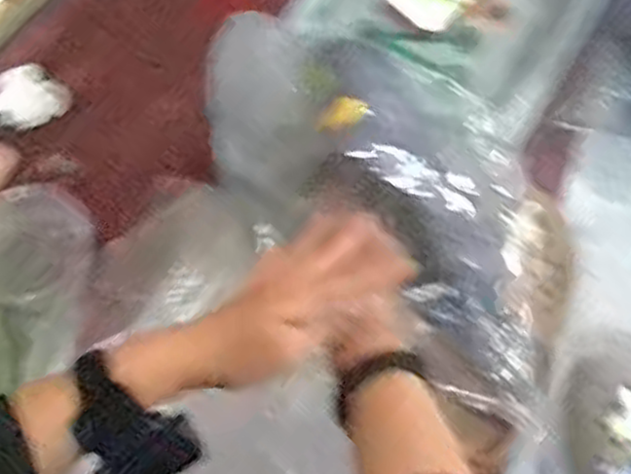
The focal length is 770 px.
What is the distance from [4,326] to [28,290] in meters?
0.038

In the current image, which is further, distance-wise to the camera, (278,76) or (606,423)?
(278,76)

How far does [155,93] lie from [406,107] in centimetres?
31.9

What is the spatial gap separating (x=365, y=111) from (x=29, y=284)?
35.1cm

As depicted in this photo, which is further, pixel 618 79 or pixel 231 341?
pixel 618 79

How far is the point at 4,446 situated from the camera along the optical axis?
1.375 feet

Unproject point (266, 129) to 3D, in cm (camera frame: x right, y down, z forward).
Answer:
(-4.9, -11.0, 78.1)

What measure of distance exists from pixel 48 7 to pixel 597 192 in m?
0.639

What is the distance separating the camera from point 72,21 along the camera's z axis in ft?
2.811

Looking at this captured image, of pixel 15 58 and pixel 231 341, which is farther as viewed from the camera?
pixel 15 58

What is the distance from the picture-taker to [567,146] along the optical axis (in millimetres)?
814

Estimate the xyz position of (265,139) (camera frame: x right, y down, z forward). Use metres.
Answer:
(-0.049, -0.100, 0.782)

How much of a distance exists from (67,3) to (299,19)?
25.8 centimetres

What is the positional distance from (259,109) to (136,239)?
181mm

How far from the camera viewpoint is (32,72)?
0.847 m

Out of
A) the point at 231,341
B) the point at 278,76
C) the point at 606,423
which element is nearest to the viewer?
the point at 231,341

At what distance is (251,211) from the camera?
78.5cm

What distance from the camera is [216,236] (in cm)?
78.8

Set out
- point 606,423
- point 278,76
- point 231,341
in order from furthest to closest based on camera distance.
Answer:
point 278,76 > point 606,423 > point 231,341

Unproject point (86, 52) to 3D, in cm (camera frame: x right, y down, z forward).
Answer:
(-25.0, -20.5, 85.5)

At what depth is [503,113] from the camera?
78.1cm

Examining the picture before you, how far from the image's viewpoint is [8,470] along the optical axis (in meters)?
0.417

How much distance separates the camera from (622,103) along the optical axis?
79.7 centimetres
